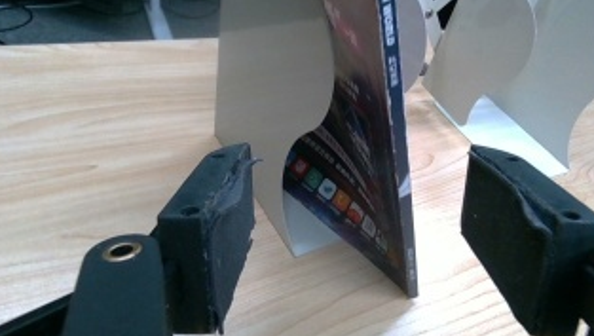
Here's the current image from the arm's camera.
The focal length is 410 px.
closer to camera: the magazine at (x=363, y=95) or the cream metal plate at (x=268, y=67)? The magazine.
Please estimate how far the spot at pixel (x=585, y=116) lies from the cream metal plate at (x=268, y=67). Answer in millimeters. 469 millimeters.
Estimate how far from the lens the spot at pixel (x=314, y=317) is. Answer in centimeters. 25.6 centimeters.
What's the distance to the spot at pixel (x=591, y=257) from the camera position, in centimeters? 6.6 centimeters.
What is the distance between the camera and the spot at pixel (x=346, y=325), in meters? 0.256 meters.
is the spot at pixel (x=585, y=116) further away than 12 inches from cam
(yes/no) Yes.
